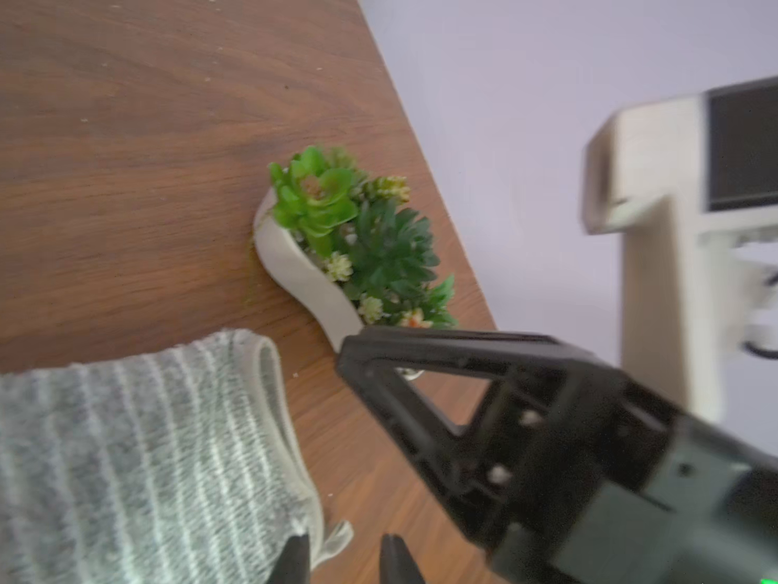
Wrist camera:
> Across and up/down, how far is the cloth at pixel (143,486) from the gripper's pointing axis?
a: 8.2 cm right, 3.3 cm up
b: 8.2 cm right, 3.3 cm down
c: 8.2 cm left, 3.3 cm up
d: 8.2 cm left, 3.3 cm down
d
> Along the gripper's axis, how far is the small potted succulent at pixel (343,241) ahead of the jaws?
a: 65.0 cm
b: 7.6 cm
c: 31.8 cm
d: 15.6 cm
d
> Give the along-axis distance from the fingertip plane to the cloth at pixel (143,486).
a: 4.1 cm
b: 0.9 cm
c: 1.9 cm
a
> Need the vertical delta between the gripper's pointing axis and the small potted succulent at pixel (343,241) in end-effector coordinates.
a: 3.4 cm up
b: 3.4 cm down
a
